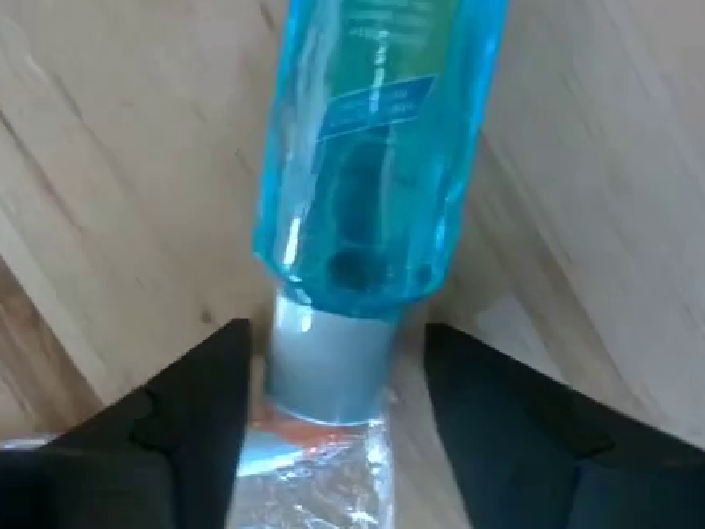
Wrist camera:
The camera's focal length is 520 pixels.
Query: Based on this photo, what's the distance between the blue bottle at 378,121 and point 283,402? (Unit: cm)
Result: About 5.2 centimeters.
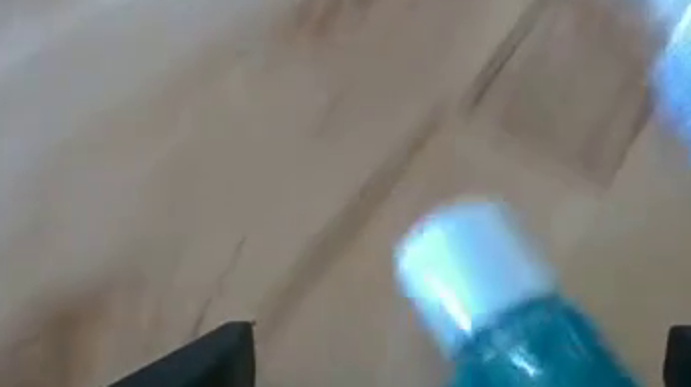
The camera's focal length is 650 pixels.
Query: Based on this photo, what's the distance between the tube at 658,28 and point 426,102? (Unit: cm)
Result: About 8.0 centimeters.
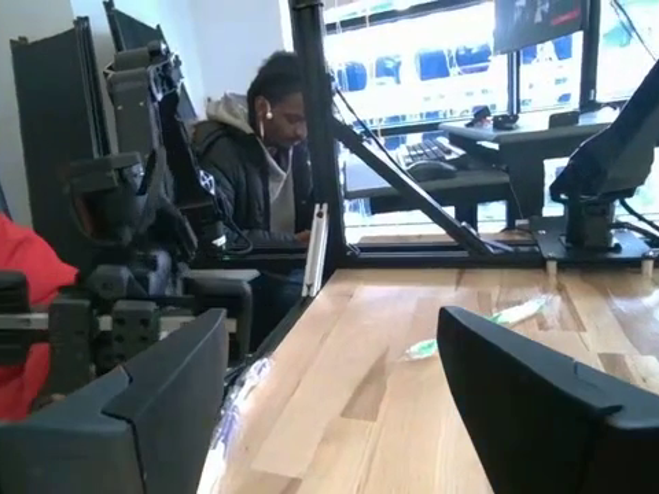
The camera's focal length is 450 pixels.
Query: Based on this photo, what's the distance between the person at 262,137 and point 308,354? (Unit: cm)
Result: About 88.9 centimeters.
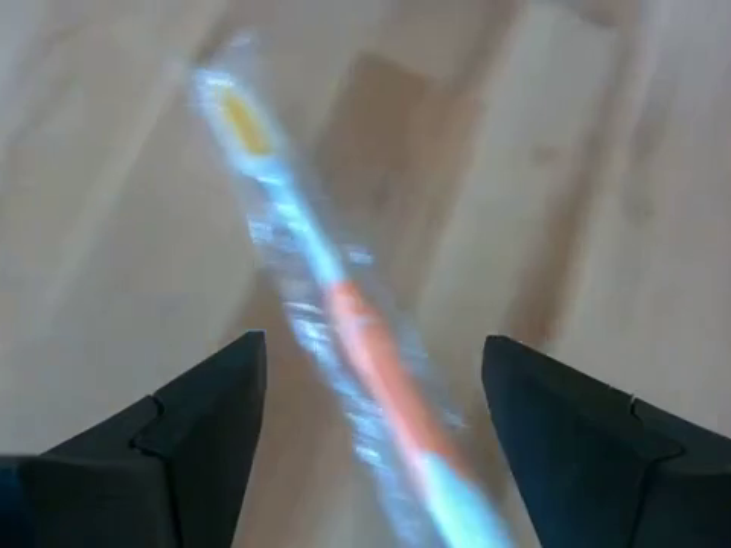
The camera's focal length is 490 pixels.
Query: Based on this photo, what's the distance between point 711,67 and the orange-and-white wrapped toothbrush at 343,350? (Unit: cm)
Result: About 17.1 centimeters.
